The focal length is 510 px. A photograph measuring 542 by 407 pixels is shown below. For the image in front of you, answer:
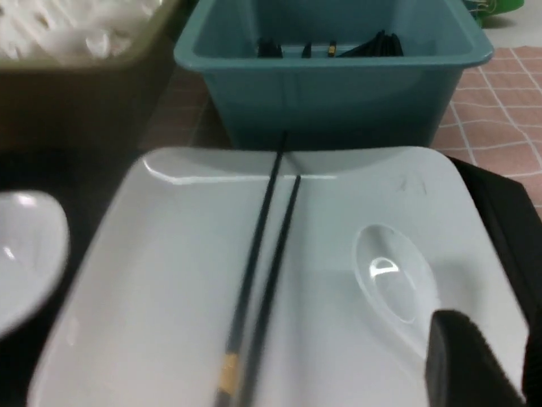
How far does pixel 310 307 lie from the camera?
0.912 ft

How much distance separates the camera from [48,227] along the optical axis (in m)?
0.337

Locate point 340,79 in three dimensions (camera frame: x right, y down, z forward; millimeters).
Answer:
(49, -87, 359)

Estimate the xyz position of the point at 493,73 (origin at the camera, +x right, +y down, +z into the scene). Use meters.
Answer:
(0.240, -0.140, 0.540)

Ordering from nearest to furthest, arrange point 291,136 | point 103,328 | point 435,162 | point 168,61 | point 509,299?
point 509,299, point 103,328, point 435,162, point 291,136, point 168,61

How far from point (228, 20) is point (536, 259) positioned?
1.196 ft

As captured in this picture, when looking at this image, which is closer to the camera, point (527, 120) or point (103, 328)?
point (103, 328)

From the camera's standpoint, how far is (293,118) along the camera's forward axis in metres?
0.393

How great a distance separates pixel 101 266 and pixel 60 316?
0.041 meters

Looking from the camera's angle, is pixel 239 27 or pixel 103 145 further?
pixel 239 27

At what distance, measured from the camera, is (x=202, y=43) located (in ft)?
1.319

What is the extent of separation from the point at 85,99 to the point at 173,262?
153 millimetres

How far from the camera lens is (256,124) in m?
0.400

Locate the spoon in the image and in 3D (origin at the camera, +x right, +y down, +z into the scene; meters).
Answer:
(396,277), at (0.069, 0.041, 0.279)

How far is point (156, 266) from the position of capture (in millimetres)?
321

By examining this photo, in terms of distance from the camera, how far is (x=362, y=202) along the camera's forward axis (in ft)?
1.101

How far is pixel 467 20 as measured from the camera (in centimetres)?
39.6

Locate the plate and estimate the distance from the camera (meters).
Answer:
[164, 272], 0.317 meters

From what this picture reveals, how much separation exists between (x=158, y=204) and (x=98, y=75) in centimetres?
10.1
